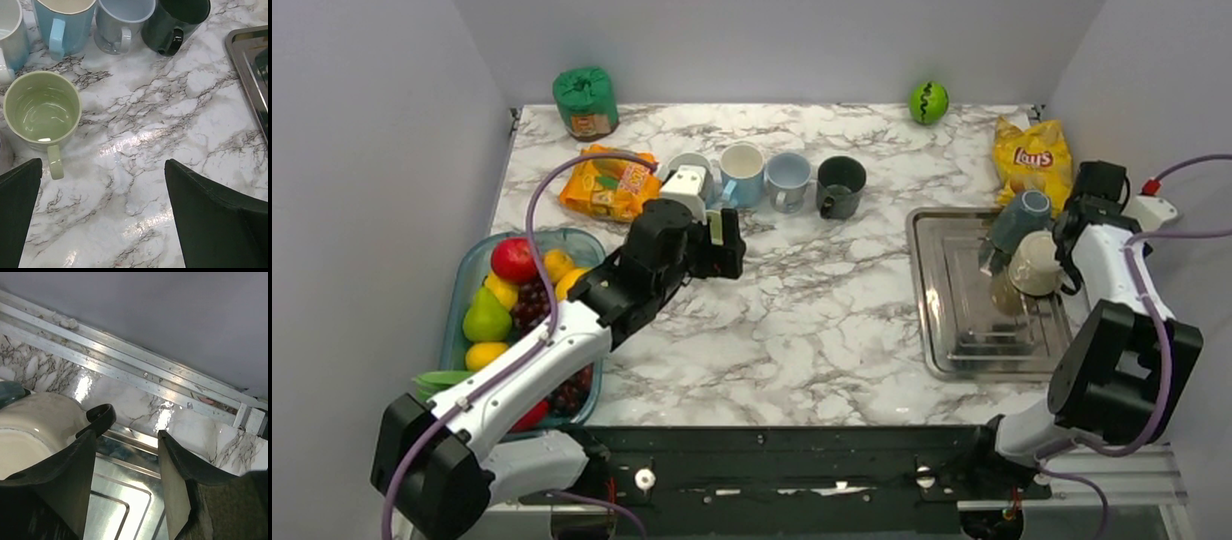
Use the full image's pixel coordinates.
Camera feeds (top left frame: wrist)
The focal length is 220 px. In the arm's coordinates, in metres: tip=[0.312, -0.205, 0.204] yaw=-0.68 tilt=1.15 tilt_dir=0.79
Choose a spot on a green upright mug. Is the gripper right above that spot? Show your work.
Green upright mug: pixel (43, 109)
Going straight down, the gripper lands at: (79, 181)
Error right in the picture ≈ -0.059 m
Error up in the picture ≈ 0.107 m
Picture right, in the arm's axes = (cos(yaw), sin(yaw)) = (cos(-0.68), sin(-0.68)) = (0.778, -0.629)
Picture up, in the arm's axes = (-sin(yaw), cos(yaw)) = (0.629, 0.778)
Move = error right × picture right + error up × picture up = -0.059 × (0.778, -0.629) + 0.107 × (0.629, 0.778) = (0.021, 0.120) m
Goal = tip + move = (0.312, -0.205) + (0.021, 0.120) = (0.333, -0.085) m
Length of the move = √(0.021² + 0.120²) = 0.122 m
Lined up (within 0.02 m)? 0.122 ≥ 0.02, so no
